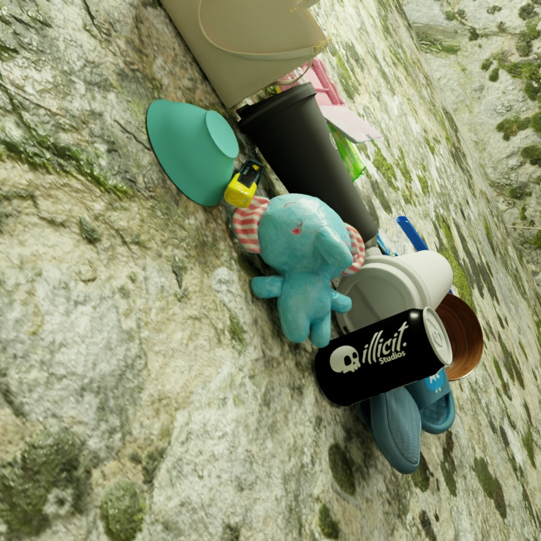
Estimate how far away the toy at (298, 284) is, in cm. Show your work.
Edges: (297, 193), (297, 343)
Physical size across the view ≈ 16.8 cm
Apparent size = 343 − 193 = 150 px
Focal length ≈ 690 px
Distance = focal length × physical size / apparent size = 690 × 16.8 / 150 = 77.3 cm
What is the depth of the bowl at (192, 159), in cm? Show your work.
Edges: (192, 104), (192, 201)
Physical size across the view ≈ 10.1 cm
Apparent size = 201 − 104 = 97 px
Distance = focal length × physical size / apparent size = 690 × 10.1 / 97 = 71.8 cm
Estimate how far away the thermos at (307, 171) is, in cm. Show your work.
Edges: (298, 84), (374, 245)
Physical size across the view ≈ 22.7 cm
Apparent size = √((374 − 298)² + (245 − 84)²) = 178 px
Distance = focal length × physical size / apparent size = 690 × 22.7 / 178 = 88.0 cm
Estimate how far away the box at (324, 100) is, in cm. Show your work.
Edges: (298, 68), (358, 142)
Physical size across the view ≈ 14.7 cm
Apparent size = √((358 − 298)² + (142 − 68)²) = 95 px
Distance = focal length × physical size / apparent size = 690 × 14.7 / 95 = 106.8 cm
